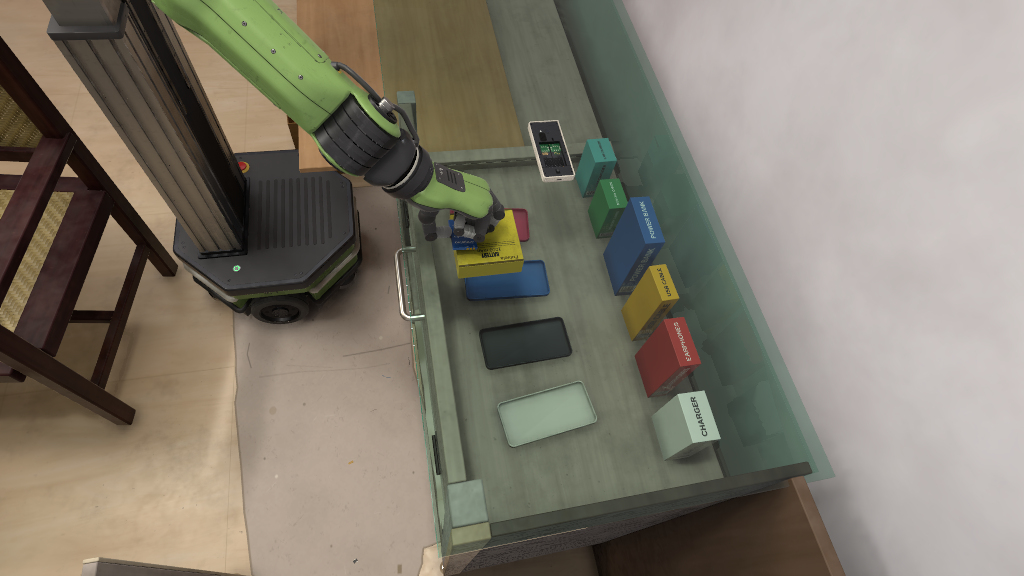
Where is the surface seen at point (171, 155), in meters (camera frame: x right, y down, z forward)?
(-0.751, -0.292, 1.220)

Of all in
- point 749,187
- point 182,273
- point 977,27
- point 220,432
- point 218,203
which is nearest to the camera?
point 977,27

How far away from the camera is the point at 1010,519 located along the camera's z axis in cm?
52.8

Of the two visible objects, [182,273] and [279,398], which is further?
[182,273]

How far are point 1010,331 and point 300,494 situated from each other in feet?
5.041

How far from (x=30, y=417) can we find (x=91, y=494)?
30.0 centimetres

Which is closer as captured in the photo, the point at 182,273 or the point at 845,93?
the point at 845,93

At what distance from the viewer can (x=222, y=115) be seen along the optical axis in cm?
213.5

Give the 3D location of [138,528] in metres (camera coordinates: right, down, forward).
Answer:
(-0.966, 0.622, 1.430)

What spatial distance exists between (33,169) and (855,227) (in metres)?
1.557

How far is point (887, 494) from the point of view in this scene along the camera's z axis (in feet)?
2.184

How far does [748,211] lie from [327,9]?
1090 millimetres

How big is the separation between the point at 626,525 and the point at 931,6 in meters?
0.827

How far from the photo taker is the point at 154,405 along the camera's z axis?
1.583m

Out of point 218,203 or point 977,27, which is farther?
point 218,203

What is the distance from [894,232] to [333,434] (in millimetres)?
1448

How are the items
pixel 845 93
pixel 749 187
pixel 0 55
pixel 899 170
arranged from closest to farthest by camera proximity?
pixel 899 170 < pixel 845 93 < pixel 749 187 < pixel 0 55

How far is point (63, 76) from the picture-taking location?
2.136m

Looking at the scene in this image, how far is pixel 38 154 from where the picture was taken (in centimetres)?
121.9

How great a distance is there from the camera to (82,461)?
149.1 centimetres

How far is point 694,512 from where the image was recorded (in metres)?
0.926

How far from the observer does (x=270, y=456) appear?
5.092 ft

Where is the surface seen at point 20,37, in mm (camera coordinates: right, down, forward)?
(-1962, -1000, 2208)
